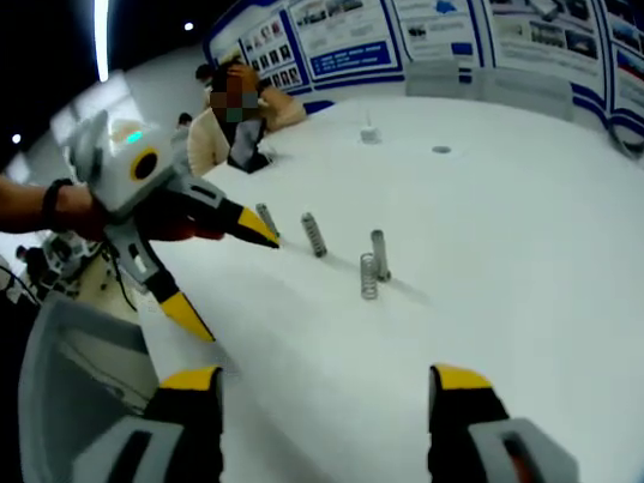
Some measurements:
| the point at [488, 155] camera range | 390 mm. |
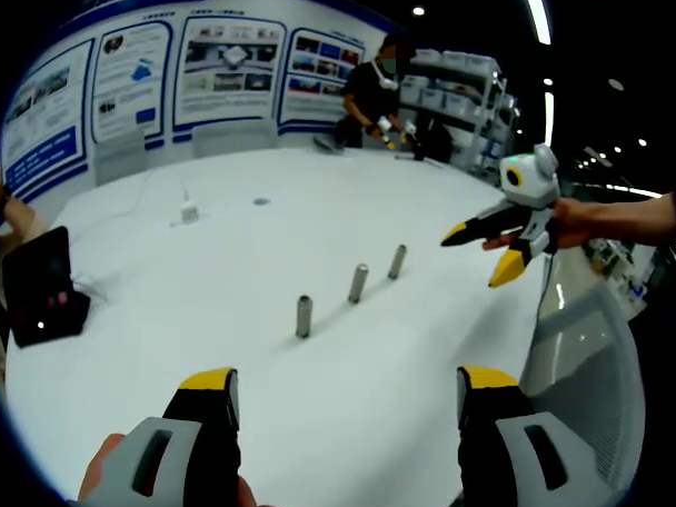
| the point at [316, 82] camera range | 1991 mm. |
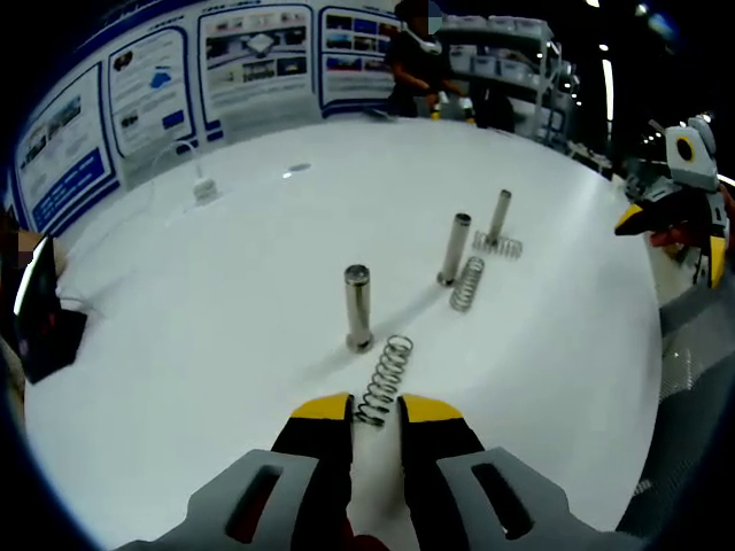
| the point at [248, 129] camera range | 720 mm. |
